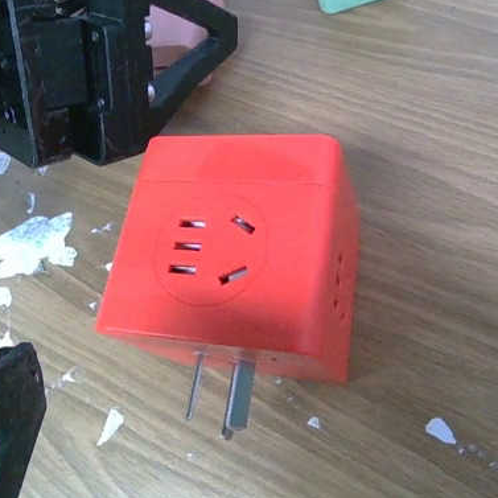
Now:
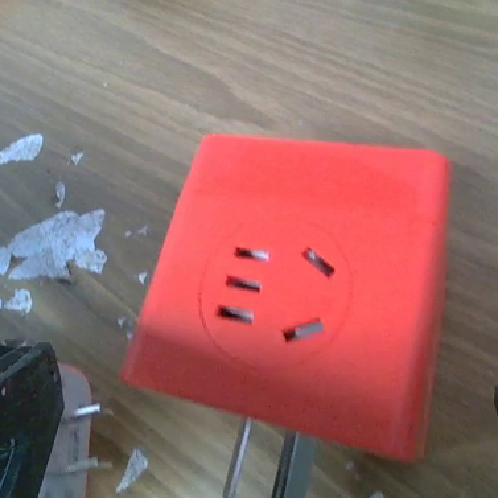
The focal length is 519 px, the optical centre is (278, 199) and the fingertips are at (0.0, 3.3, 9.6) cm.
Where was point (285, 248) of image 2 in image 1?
[218, 217]
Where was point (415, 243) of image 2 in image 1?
[314, 204]
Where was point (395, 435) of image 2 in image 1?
[305, 341]
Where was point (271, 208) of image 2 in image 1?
[206, 188]
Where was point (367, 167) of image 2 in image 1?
[277, 151]
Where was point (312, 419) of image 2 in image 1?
[242, 336]
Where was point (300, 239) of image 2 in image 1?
[229, 209]
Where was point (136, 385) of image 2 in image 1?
[108, 332]
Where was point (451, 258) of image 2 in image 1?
[363, 227]
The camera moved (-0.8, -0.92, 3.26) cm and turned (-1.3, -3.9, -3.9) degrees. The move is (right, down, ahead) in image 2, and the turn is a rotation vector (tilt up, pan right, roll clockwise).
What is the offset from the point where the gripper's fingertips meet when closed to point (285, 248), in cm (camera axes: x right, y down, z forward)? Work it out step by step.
In image 1: (218, 217)
Lens distortion: small
With the camera's turn undone = (218, 217) rotated by (1.3, 3.9, 3.9) degrees = (253, 202)
Parallax in y = 202 - 248 = -46 px
Pixels from centre = 202 - 199 = 3 px
Depth = (focal length · move down - pixels from centre · move ahead) / parallax = (519 · (-0.92) - 3 · 3.26) / (-46) = (-477.48 - 9.78) / (-46) = -487.26 / (-46) = 10.6 cm
Right of the camera = (x - centre x) · depth / focal length = (285 - 278) · 10.6 / 519 = 0.1 cm
Down from the camera = (y - centre y) · depth / focal length = (248 - 199) · 10.6 / 519 = 1.0 cm
Offset = (right, down, depth) - fingertips = (0.1, 1.0, 10.6) - (0.0, 3.3, 9.6) = (0.1, -2.3, 1.0) cm
If I closed now, would that point be between the fingertips? no
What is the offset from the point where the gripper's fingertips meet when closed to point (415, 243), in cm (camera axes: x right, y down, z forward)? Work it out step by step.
In image 1: (314, 204)
Lens distortion: small
With the camera's turn undone = (314, 204) rotated by (1.3, 3.9, 3.9) degrees = (350, 196)
Parallax in x = 350 - 415 = -65 px
Pixels from centre = 350 - 278 = 72 px
Depth = (focal length · move right - pixels from centre · move ahead) / parallax = (519 · (-0.8) - 72 · 3.26) / (-65) = (-415.2 - 234.72) / (-65) = -649.92 / (-65) = 10.0 cm
Right of the camera = (x - centre x) · depth / focal length = (415 - 278) · 10.0 / 519 = 2.6 cm
Down from the camera = (y - centre y) · depth / focal length = (243 - 199) · 10.0 / 519 = 0.8 cm
Offset = (right, down, depth) - fingertips = (2.6, 0.8, 10.0) - (0.0, 3.3, 9.6) = (2.6, -2.5, 0.4) cm
If I closed now, would that point be between the fingertips? no
